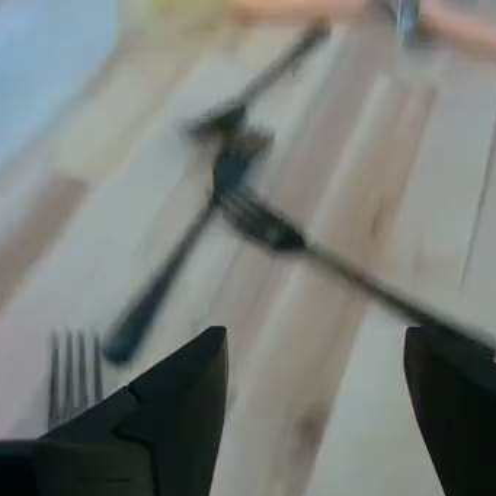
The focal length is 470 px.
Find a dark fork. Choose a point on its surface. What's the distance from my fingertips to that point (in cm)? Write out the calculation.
Where the fingertips would meet: pixel (317, 349), depth ≈ 11.0 cm
Dark fork: pixel (255, 218), depth ≈ 27.4 cm
Ahead = object depth − fingertip depth = 27.4 − 11.0 = 16.4 cm
Right of the fingertips ≈ -2.1 cm
Down from the fingertips ≈ -4.7 cm
Distance = √(ahead² + right² + down²) = √(16.4² + (-2.1)² + (-4.7)²) = 17.2 cm
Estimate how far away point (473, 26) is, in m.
0.364
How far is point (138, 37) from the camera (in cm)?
36.7
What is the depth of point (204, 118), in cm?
31.9
